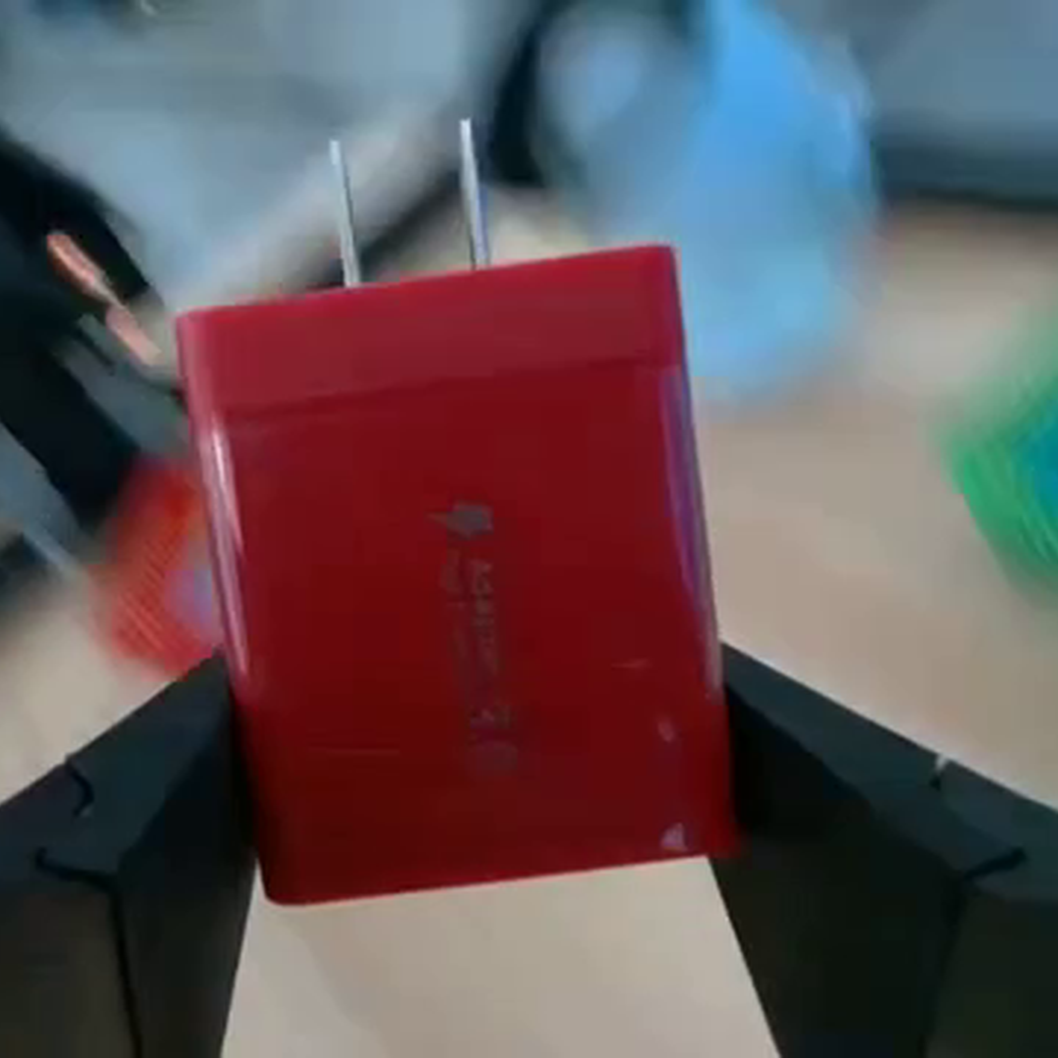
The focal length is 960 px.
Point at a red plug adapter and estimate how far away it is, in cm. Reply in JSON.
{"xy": [442, 421], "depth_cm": 8.4}
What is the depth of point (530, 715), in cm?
8.6
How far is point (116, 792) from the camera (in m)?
0.070
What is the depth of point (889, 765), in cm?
7.3
